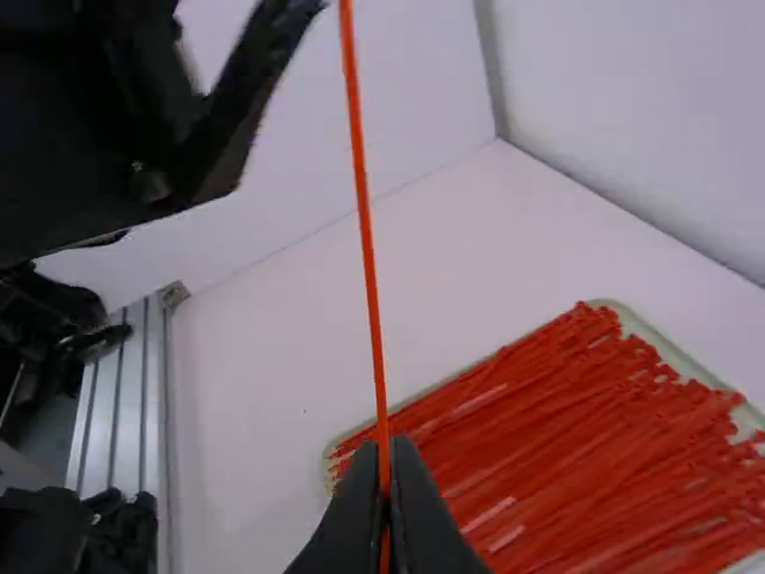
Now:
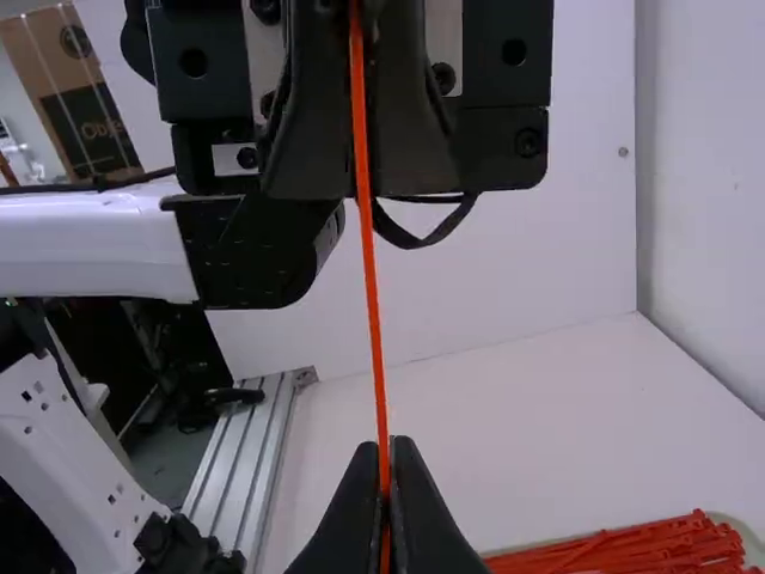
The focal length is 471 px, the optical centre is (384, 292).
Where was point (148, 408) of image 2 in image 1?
[25, 385]
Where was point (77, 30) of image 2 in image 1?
out of view
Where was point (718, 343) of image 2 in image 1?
[575, 147]
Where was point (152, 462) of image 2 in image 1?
[50, 438]
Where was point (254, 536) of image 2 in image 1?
[158, 474]
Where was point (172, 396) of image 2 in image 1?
[47, 364]
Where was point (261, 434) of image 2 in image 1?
[138, 370]
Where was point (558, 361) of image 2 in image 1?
[433, 205]
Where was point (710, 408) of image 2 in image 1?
[577, 210]
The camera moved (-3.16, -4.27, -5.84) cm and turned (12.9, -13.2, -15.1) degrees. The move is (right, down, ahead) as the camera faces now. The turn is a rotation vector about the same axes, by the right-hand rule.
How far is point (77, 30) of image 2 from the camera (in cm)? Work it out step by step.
In image 1: out of view, so can't triangulate
Estimated depth ≈ 218.8 cm
